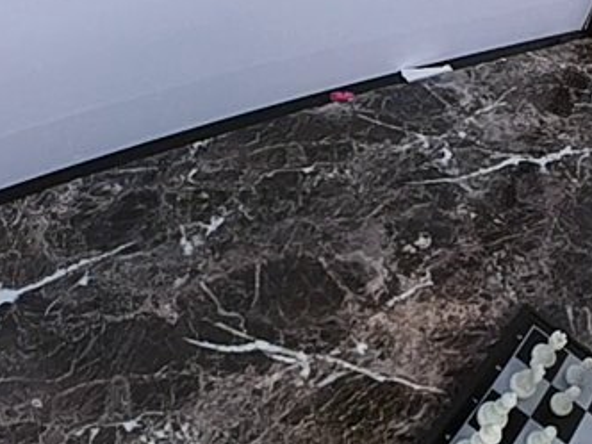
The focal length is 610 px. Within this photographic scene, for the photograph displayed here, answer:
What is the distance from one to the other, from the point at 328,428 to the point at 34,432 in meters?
0.178

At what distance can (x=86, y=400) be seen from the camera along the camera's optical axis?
349mm

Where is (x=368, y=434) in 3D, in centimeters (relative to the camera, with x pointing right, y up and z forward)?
(4.5, -13.0, 35.8)

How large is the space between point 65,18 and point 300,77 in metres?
0.241

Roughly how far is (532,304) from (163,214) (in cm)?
28.5

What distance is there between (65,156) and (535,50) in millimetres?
542

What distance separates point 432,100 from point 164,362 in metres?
0.367

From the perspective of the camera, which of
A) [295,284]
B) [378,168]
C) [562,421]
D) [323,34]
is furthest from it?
[323,34]

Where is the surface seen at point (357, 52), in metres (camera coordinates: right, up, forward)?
(0.061, 0.167, 0.588)

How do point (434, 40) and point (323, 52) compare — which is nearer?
point (323, 52)

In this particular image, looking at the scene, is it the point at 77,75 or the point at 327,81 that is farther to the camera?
the point at 327,81

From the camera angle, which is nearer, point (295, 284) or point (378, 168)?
point (295, 284)

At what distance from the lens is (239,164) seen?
49.4 centimetres

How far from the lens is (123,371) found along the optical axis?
365 millimetres

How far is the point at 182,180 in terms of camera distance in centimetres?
47.6

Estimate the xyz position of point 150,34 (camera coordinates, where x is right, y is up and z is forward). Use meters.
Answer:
(-0.112, 0.145, 0.450)

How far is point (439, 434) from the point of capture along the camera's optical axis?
34.5cm

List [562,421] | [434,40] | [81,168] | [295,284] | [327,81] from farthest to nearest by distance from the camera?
[434,40], [327,81], [81,168], [295,284], [562,421]

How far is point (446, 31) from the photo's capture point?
637 mm

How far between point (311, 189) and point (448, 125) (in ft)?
0.544

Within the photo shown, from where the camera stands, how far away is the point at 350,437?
355 millimetres

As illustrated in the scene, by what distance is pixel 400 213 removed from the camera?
48.0 cm

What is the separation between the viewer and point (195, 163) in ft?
1.610
